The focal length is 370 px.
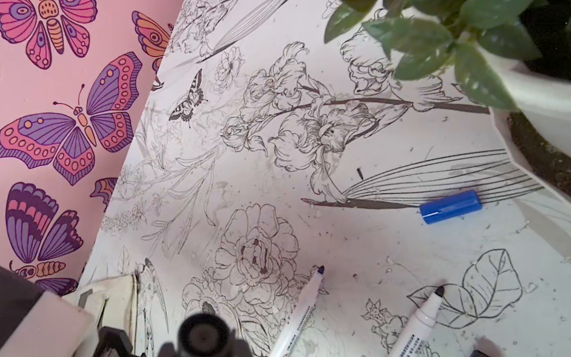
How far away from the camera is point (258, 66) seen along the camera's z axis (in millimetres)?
455

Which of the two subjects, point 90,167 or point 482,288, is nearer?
point 482,288

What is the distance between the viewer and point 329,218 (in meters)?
0.344

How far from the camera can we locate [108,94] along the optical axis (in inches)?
24.87

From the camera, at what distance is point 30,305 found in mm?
112

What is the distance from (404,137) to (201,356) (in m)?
0.272

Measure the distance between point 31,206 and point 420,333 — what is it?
2.037ft

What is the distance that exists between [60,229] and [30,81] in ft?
0.860

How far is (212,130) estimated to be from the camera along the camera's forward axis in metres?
0.477

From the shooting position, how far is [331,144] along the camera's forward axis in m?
0.362

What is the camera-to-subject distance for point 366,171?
335 mm

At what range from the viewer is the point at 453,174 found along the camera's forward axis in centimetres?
29.5

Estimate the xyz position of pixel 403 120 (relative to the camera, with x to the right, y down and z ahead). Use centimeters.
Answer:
(9.1, -4.6, 32.7)

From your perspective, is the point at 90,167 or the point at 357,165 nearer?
the point at 357,165

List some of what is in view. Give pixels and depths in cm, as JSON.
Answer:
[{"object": "blue-tipped pen", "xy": [295, 327], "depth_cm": 32.5}, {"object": "black cap", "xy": [204, 337], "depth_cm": 8.7}, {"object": "blue cap", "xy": [450, 206], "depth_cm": 28.0}]

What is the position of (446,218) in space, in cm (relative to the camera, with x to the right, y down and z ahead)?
(10.5, 2.4, 28.4)

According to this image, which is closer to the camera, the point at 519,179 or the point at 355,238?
the point at 519,179

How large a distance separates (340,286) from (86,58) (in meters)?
0.554
